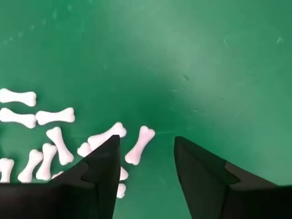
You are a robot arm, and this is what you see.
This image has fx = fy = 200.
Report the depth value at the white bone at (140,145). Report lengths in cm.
12.2
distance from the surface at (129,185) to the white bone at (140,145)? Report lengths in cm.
2.8
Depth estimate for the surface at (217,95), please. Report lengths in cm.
11.7
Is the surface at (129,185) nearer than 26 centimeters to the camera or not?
Yes
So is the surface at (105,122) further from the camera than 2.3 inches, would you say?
Yes
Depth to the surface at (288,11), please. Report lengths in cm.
11.1
